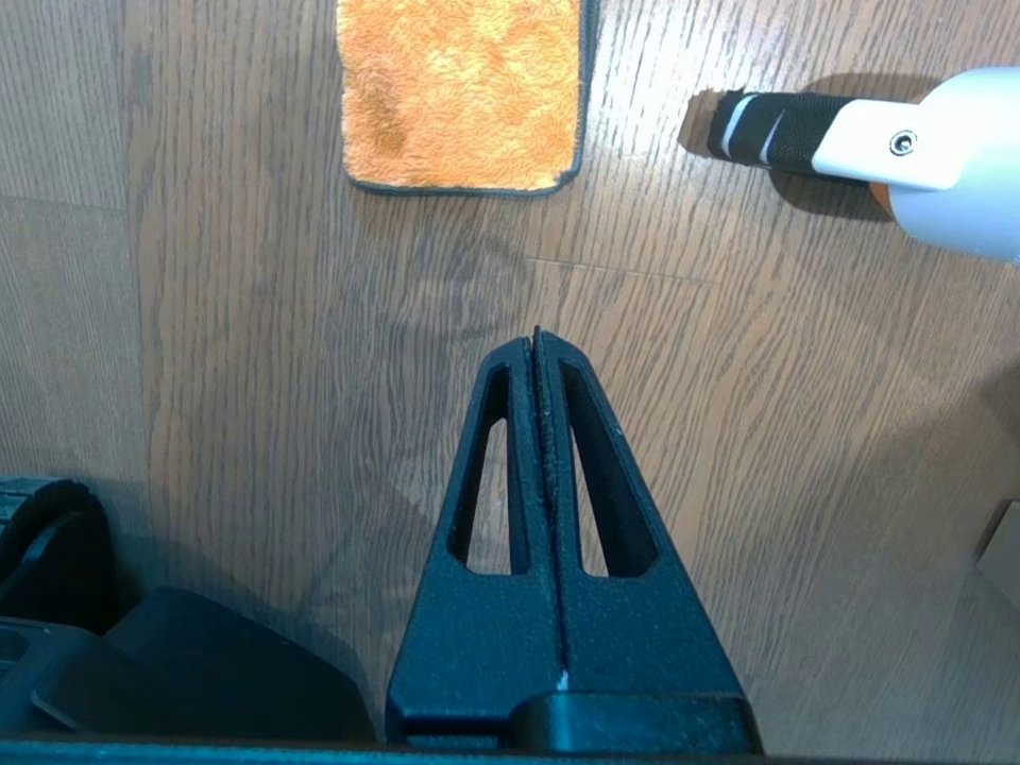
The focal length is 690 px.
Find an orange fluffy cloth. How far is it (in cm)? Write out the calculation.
Location: (462, 67)
Opposite edges: (342, 96), (584, 96)
Span in the image = 584 - 342 = 242 px
Physical span ≈ 13.9 cm
Distance from the camera = focal length * physical span / span in the image = 690 * 13.9 / 242 = 39.6 cm
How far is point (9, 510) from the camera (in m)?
0.418
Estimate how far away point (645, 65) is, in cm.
38.8
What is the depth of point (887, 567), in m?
0.503
